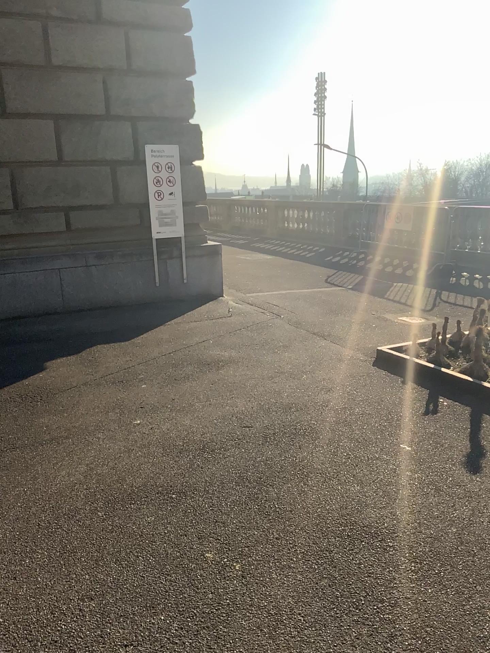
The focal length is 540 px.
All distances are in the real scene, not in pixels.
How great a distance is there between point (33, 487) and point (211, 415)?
1.24 m

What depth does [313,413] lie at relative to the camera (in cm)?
371

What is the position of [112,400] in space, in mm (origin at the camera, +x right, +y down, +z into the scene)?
(-944, 582, 3889)

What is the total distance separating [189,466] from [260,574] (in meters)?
0.95

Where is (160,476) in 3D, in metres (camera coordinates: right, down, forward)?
(-0.44, 0.84, 2.88)

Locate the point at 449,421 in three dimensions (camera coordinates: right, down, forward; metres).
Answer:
(1.35, 0.67, 3.56)

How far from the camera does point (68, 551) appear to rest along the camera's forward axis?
2.29 m

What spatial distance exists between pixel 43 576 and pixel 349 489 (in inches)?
57.3

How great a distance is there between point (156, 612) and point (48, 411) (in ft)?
6.85

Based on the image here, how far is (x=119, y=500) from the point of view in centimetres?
266

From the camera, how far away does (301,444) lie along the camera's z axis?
324 cm

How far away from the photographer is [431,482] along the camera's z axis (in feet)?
9.19

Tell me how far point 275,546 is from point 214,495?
1.65 ft

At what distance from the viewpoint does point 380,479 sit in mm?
2820

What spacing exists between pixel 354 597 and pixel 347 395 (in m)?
2.14

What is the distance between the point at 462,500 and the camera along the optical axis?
2623 mm

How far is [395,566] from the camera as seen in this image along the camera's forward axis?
2162 millimetres

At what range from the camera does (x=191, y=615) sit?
6.35 feet
